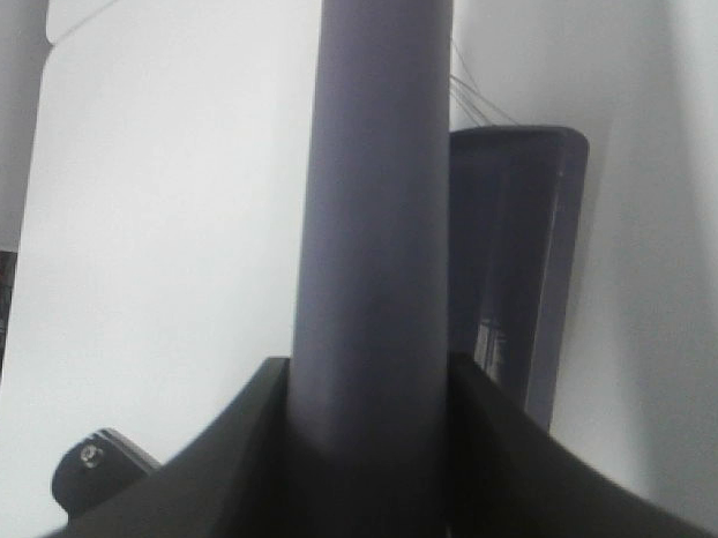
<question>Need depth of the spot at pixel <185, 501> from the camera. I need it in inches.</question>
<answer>2.7 inches.</answer>
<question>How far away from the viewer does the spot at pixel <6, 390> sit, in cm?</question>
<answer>45.5 centimeters.</answer>
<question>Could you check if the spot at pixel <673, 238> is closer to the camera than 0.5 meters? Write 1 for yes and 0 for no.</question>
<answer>1</answer>
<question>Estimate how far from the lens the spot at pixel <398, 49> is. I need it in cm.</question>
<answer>10.9 centimeters.</answer>
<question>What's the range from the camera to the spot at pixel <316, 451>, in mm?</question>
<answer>95 millimeters.</answer>
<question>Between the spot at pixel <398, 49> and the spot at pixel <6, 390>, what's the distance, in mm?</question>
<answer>464 millimeters.</answer>
